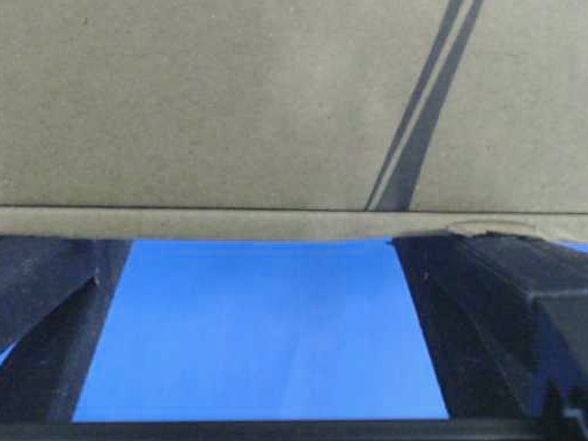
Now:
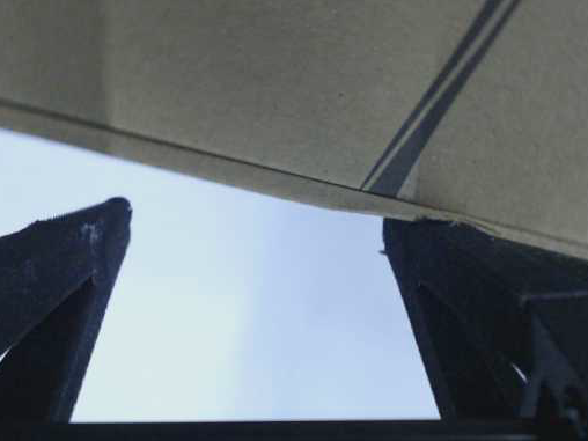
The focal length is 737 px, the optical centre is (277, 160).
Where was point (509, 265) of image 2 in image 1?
on the gripper
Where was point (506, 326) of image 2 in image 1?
on the gripper
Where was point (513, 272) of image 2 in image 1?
on the gripper
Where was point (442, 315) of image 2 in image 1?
on the gripper
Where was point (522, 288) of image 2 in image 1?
on the gripper
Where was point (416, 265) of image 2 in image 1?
on the gripper
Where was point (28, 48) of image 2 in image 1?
out of view
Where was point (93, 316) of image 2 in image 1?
on the gripper
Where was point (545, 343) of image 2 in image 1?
on the gripper
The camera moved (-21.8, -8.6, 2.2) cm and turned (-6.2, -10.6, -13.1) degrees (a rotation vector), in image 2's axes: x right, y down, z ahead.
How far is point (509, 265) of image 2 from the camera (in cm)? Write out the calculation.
Same point in image 1: it moves with the camera, so can't triangulate
Depth by eye ≈ 10.7 cm
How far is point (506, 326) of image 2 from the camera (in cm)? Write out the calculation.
Same point in image 1: it moves with the camera, so can't triangulate
Depth by eye ≈ 10.0 cm
